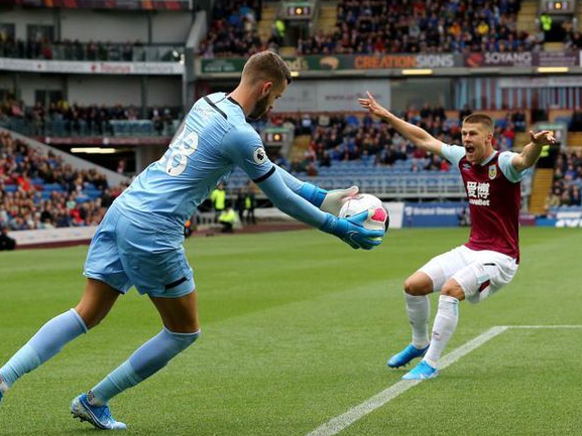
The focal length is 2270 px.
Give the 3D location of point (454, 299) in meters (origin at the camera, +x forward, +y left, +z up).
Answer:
(19.10, -1.38, -0.69)

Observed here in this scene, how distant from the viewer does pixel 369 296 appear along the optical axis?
35462 mm

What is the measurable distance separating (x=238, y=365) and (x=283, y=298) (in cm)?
1440

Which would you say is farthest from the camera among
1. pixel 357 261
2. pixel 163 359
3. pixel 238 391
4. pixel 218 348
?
pixel 357 261

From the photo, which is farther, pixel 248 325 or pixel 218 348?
pixel 248 325

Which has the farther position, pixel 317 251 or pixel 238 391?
pixel 317 251

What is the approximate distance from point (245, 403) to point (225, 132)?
353 centimetres

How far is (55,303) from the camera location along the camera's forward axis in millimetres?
34096

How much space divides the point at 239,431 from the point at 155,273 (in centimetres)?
131

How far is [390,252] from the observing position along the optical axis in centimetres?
6153

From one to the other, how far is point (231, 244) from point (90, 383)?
2149 inches

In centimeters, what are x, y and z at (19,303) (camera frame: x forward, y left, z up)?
(3421, 410, -130)

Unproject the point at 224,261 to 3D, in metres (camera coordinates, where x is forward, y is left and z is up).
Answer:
(54.73, 1.61, -1.05)

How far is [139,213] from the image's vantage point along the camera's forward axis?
1359 cm

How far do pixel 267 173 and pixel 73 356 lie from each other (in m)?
9.01

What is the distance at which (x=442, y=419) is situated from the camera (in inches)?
583

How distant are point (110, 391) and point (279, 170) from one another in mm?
1817

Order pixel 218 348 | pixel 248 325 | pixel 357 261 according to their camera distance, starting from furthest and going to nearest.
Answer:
pixel 357 261 > pixel 248 325 > pixel 218 348

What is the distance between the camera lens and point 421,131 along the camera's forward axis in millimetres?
20132

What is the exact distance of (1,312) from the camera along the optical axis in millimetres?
31626

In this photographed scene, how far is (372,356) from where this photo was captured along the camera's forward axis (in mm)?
21681

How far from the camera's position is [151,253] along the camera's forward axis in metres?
13.5

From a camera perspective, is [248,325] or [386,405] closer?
[386,405]
